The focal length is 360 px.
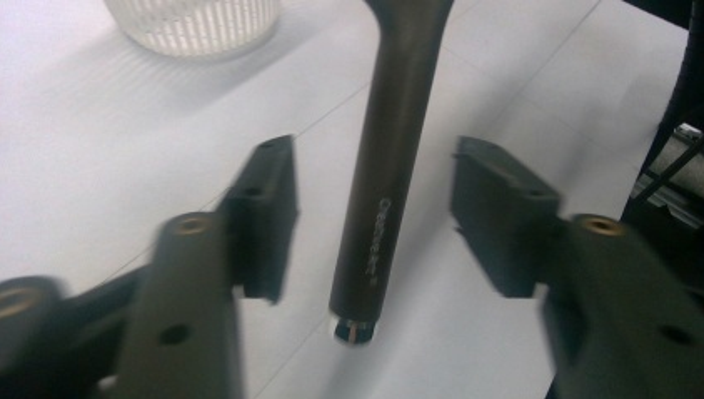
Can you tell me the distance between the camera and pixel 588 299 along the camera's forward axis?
0.206 feet

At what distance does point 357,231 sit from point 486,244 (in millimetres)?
34

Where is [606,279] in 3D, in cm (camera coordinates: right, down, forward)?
(4.4, 1.4, 6.3)

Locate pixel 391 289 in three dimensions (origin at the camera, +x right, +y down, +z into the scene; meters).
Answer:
(0.021, 0.049, 0.198)

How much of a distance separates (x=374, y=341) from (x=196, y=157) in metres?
0.150

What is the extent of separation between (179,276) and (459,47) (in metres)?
0.322

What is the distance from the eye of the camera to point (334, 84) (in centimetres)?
27.4

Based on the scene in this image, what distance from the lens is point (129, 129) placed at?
22.6 centimetres

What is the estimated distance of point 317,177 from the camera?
0.228 meters

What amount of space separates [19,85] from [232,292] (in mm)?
262

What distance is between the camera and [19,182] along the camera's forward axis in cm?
19.8

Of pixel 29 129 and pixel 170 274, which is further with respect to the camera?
pixel 29 129

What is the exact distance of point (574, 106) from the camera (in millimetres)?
305

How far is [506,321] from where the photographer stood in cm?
19.8

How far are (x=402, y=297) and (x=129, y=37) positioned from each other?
0.882 ft

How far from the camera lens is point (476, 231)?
10.1 centimetres

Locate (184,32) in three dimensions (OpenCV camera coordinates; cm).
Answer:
(-11.2, -11.1, 24.0)

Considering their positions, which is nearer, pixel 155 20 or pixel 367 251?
pixel 367 251

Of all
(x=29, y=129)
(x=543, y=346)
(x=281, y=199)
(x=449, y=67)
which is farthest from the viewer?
(x=449, y=67)

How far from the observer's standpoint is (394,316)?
0.191m

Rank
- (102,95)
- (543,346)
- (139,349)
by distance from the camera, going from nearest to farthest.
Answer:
(139,349) < (543,346) < (102,95)

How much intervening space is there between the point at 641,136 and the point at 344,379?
0.307m
